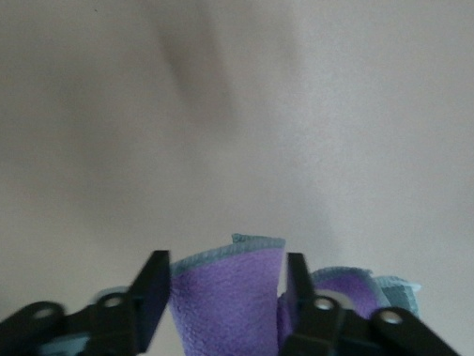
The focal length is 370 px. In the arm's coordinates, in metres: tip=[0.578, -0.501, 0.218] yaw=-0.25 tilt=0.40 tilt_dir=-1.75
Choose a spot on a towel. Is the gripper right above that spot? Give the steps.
Towel: at (229, 312)
Where the gripper would land: (227, 284)
Gap right in the picture ≈ 0.001 m
Gap up in the picture ≈ 0.011 m (as if seen from straight overhead; perspective puts the point's pixel below the landing spot)
Picture right, in the arm's axes = (cos(yaw), sin(yaw)) = (cos(-0.25), sin(-0.25)) = (0.969, -0.247)
Picture up, in the arm's axes = (-sin(yaw), cos(yaw)) = (0.247, 0.969)
Move = gap right · picture right + gap up · picture up = 0.001 · (0.969, -0.247) + 0.011 · (0.247, 0.969) = (0.004, 0.010) m
Target = tip + move = (0.578, -0.501) + (0.004, 0.010) = (0.582, -0.491) m
Length of the move = √(0.004² + 0.010²) = 0.011 m
Lined up (within 0.02 m)? 0.011 < 0.02, so yes
